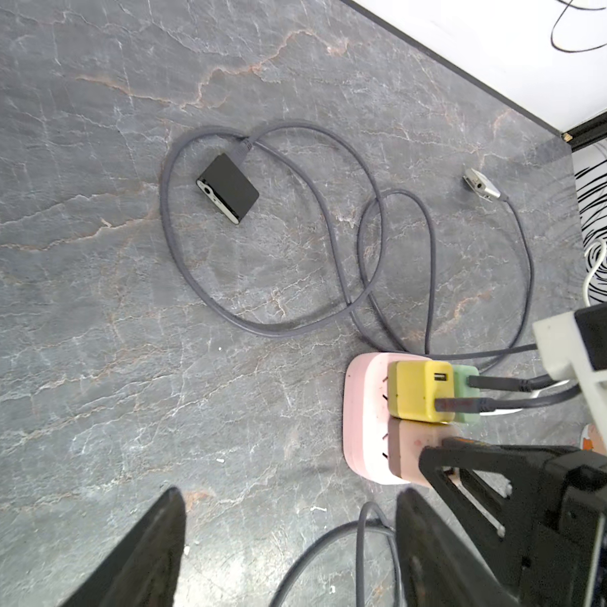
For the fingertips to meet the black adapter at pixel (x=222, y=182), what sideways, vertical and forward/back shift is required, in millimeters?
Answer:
50 millimetres to the left; 52 millimetres up; 196 millimetres forward
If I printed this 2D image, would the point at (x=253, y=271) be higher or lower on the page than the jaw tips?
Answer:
higher
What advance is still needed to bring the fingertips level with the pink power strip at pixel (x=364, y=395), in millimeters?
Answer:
149 millimetres
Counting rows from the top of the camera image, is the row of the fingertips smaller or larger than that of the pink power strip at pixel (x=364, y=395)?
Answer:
larger
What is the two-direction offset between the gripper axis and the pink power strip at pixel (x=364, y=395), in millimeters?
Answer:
58 millimetres to the right; 93 millimetres down
